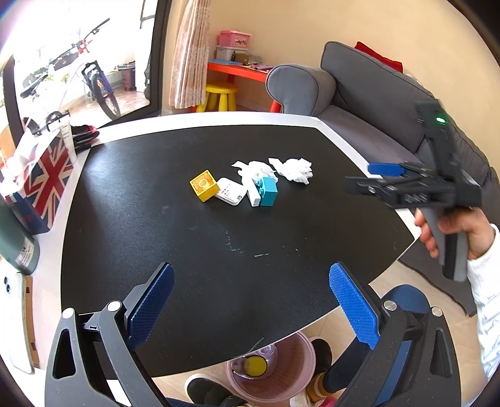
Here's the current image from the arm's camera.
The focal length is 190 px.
toward the pink bin at pixel (271, 366), the camera-relative depth direction for the white card: farther
The pink bin at pixel (271, 366) is the target; the vertical direction the yellow block at pixel (203, 185) needs to travel in the image is down.
Looking at the image, the pink bin at pixel (271, 366) is positioned relative to the teal block at pixel (268, 190) in this vertical direction: down.
